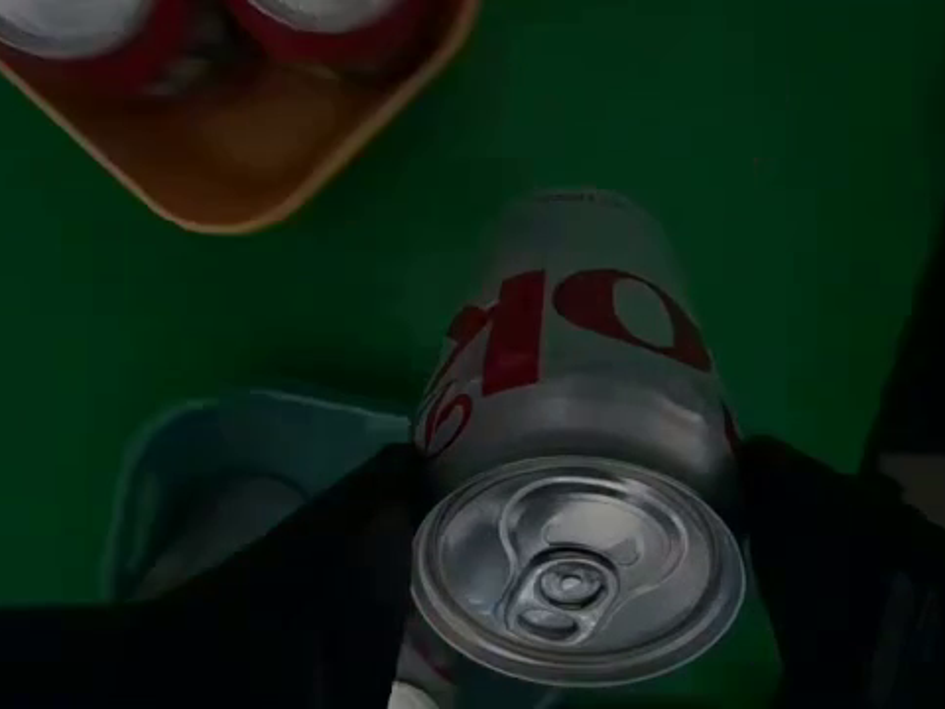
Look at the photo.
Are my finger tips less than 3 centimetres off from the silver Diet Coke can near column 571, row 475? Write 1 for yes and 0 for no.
1
